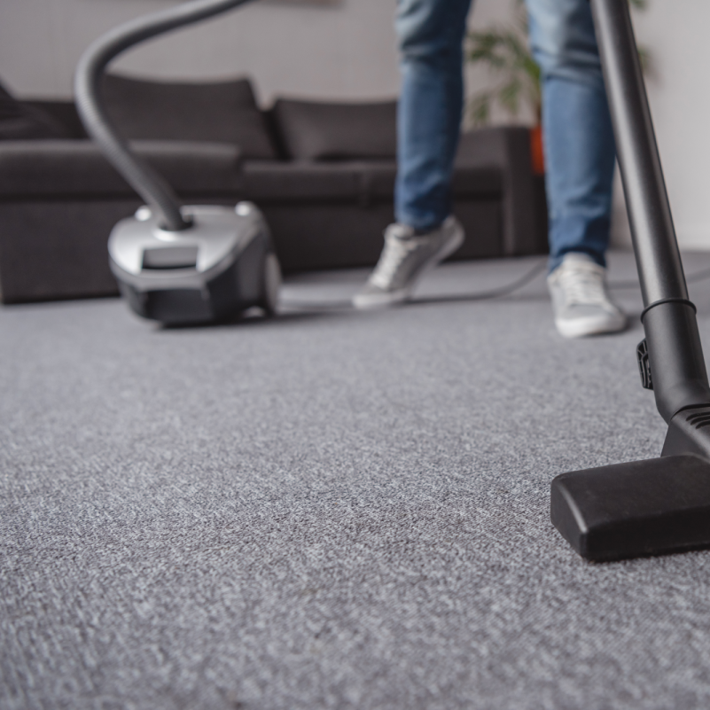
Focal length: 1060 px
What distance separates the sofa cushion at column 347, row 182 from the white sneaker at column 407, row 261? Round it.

Approximately 100 centimeters

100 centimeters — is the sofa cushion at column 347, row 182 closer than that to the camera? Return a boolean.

False

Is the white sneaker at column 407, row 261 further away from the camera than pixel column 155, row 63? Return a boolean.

False

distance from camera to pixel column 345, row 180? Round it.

Approximately 264 centimeters

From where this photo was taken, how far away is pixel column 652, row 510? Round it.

Approximately 81 centimeters

